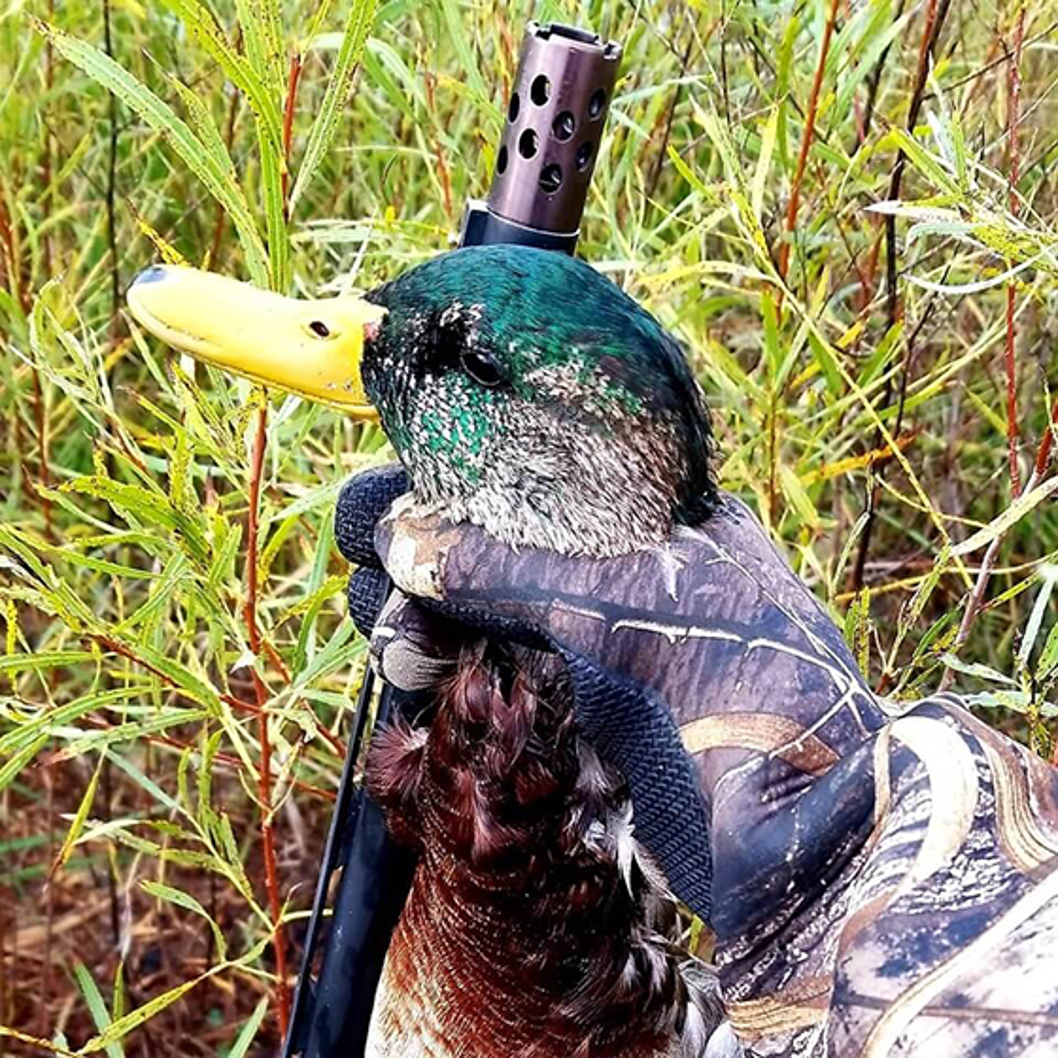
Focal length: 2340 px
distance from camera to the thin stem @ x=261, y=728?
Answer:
722 mm
